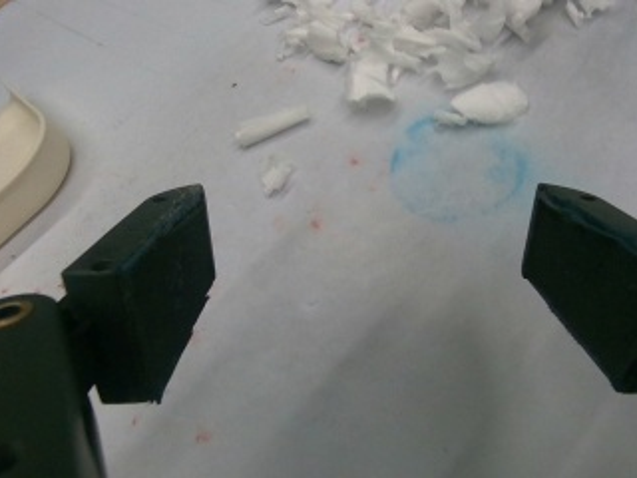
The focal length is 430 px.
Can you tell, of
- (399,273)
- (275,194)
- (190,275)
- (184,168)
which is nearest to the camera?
(190,275)

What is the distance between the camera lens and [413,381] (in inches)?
4.57

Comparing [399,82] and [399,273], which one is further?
[399,82]

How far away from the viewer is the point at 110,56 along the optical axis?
262 mm

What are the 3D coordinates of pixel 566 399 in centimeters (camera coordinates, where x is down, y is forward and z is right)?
(4.0, 10.2, 6.1)

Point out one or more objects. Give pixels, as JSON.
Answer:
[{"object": "faint blue ring stain", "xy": [458, 170]}]

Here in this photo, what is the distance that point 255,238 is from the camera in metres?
0.158

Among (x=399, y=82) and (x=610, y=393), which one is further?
(x=399, y=82)

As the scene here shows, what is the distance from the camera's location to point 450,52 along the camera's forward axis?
0.559 feet

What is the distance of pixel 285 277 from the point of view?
0.145 m

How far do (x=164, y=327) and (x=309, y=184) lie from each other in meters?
0.091

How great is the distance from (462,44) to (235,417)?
15.9 centimetres

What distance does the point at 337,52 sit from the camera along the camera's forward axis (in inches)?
7.67

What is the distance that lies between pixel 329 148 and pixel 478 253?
2.85 inches

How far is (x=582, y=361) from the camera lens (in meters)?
0.105

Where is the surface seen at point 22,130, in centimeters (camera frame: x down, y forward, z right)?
(-5.7, 23.4, -15.3)

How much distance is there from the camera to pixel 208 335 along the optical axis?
0.469ft

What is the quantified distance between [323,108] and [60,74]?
0.184 meters
